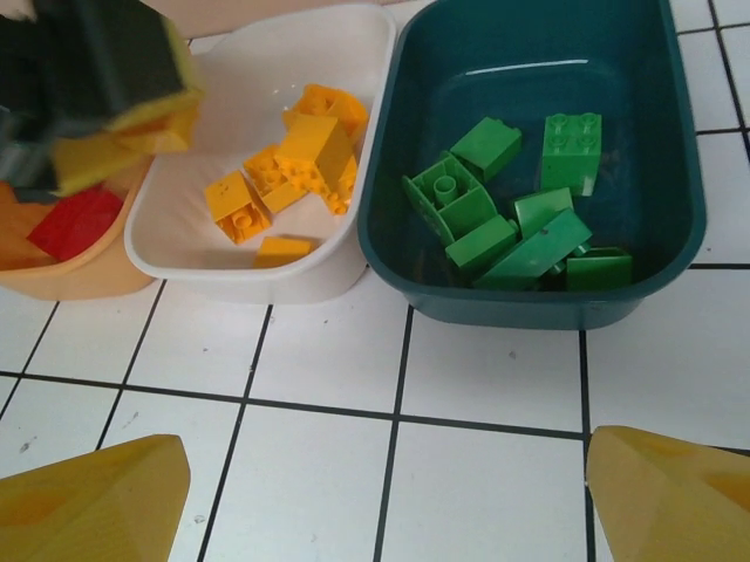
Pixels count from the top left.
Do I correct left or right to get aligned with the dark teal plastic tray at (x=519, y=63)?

right

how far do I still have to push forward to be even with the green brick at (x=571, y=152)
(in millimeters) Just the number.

204

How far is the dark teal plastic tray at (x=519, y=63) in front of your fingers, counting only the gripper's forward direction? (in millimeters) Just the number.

326

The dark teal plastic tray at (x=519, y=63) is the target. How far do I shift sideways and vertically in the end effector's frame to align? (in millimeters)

right by 109; up by 68

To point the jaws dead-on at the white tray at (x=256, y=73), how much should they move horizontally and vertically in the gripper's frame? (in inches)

left by 4.2; up by 2.3

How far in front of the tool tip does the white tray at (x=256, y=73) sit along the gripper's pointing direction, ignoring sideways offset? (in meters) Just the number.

0.372

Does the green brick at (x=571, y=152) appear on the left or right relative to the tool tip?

right

